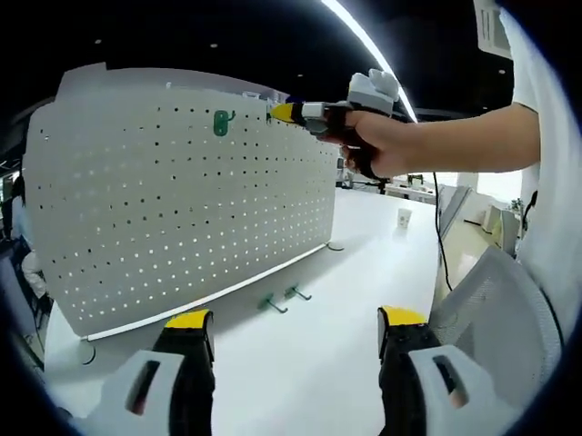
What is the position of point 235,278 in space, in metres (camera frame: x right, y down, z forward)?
(-0.118, 0.113, 0.365)

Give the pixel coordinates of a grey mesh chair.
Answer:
(505, 300)

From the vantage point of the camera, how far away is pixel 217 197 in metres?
0.299

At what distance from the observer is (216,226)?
0.311 meters

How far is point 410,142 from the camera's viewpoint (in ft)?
0.572

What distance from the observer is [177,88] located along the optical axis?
0.191m

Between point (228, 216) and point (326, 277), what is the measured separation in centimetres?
25.7

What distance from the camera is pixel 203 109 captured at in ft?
0.771

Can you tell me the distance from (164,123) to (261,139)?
0.183m

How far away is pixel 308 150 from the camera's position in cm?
44.3

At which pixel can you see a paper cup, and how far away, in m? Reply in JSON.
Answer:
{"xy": [403, 218], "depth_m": 0.803}

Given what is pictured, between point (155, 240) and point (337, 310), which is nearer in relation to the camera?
point (155, 240)

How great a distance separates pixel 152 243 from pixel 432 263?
690 mm

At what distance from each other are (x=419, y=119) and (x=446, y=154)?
5.975 m

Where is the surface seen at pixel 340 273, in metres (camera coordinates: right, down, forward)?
(0.112, 0.125, 0.446)

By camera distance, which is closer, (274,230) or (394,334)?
(394,334)

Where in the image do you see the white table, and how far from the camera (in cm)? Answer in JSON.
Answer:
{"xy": [364, 272], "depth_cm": 44.7}

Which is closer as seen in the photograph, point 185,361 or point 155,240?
point 185,361

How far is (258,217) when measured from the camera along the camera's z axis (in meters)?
0.378

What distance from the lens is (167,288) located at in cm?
25.6

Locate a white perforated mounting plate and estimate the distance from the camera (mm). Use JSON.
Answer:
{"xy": [182, 209], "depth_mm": 256}
